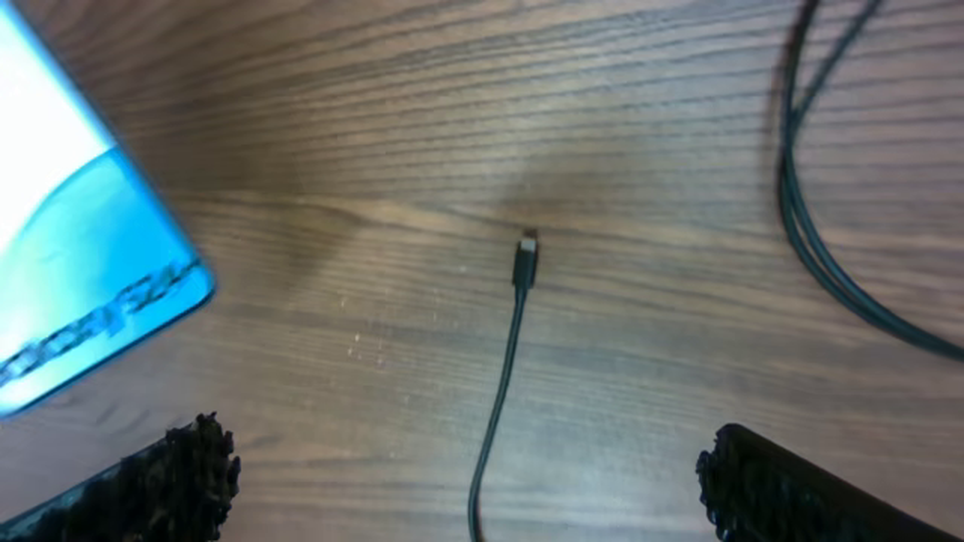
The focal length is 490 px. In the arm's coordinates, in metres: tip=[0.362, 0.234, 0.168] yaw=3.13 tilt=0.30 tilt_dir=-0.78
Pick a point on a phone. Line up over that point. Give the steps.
Phone: pixel (106, 276)
Spot straight below the gripper: (550, 264)
Offset right in the picture ≈ -0.129 m
Offset up in the picture ≈ 0.018 m, ignoring height (the point only appears below the landing spot because of the viewpoint)
Picture right, in the arm's axes = (cos(yaw), sin(yaw)) = (cos(3.13), sin(3.13)) = (-1.000, 0.012)
Picture up, in the arm's axes = (-sin(yaw), cos(yaw)) = (-0.012, -1.000)
Move = offset right * picture right + offset up * picture up = -0.129 * (-1.000, 0.012) + 0.018 * (-0.012, -1.000) = (0.129, -0.020) m
Target = tip + move = (0.362, 0.234) + (0.129, -0.020) = (0.491, 0.214) m
Distance to move = sqrt(0.129^2 + (-0.020)^2) = 0.131 m
Already lined up (within 0.02 m)? 0.131 >= 0.02, so no
